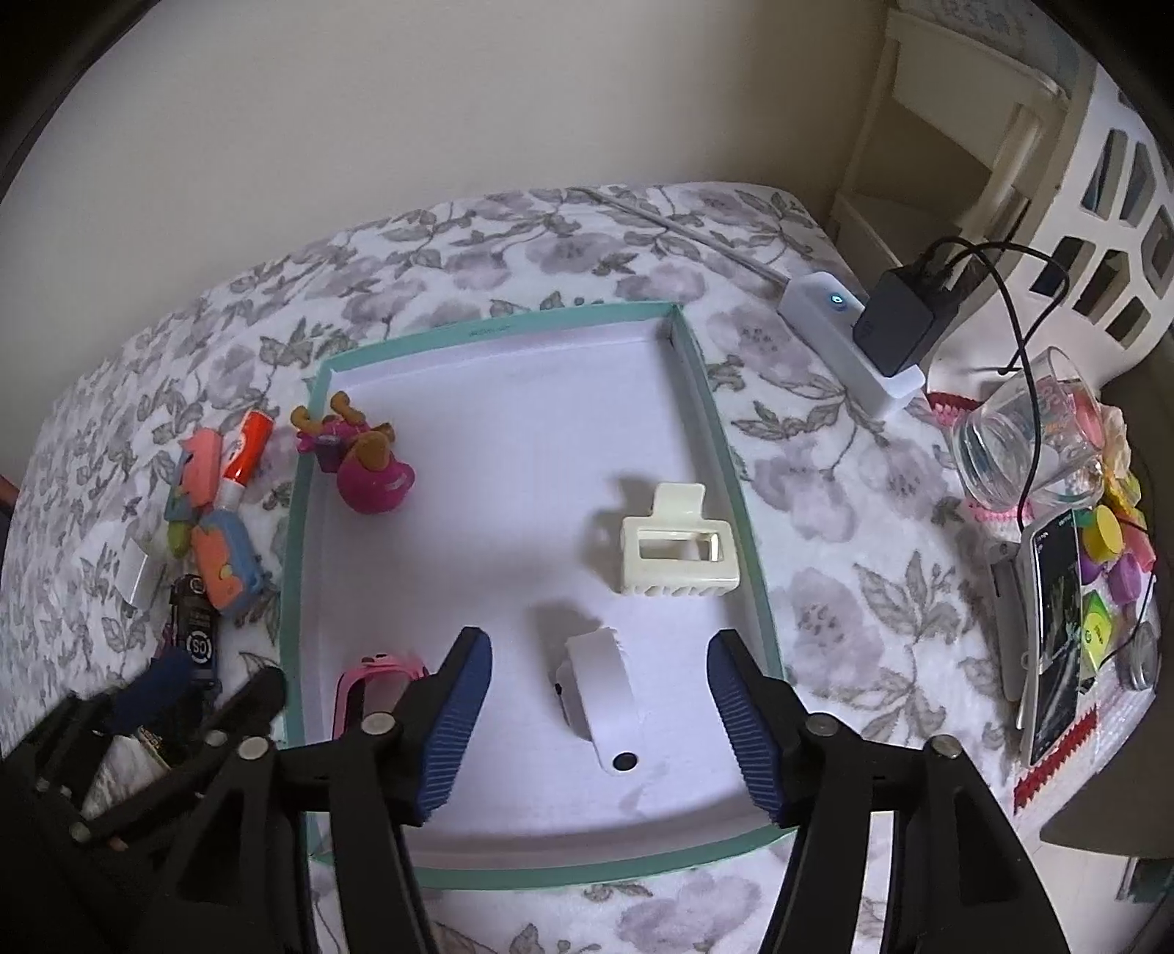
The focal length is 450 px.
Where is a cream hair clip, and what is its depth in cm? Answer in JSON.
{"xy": [678, 547], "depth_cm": 20.9}
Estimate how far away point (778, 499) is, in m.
0.236
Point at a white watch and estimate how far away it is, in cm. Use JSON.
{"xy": [599, 694], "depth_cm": 15.4}
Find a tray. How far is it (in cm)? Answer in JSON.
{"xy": [741, 533], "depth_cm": 20.5}
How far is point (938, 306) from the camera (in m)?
0.176
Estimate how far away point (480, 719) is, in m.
0.193
